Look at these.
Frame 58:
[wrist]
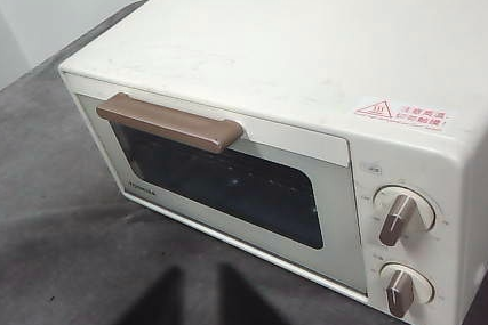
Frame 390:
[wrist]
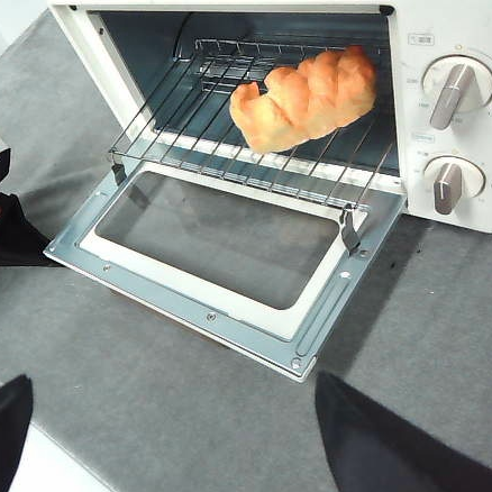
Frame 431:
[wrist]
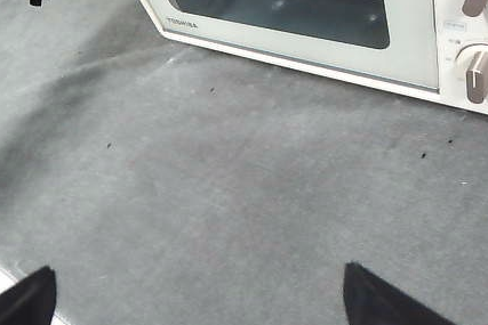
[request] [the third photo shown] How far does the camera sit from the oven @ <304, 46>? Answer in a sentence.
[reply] Seen from the camera, the oven @ <304, 46> lies at a depth of 0.433 m.
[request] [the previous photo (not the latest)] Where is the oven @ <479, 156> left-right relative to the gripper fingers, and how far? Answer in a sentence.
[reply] The arm's lateral step to align the jaws with the oven @ <479, 156> is 0.183 m to the right.
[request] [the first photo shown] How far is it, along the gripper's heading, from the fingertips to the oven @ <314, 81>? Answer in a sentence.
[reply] Counting only the direction the gripper points, the oven @ <314, 81> is ahead of the jaw tips by 0.238 m.
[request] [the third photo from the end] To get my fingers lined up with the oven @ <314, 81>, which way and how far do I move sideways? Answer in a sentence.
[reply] The sideways correction needed to align the end effector with the oven @ <314, 81> is 0.078 m to the right.
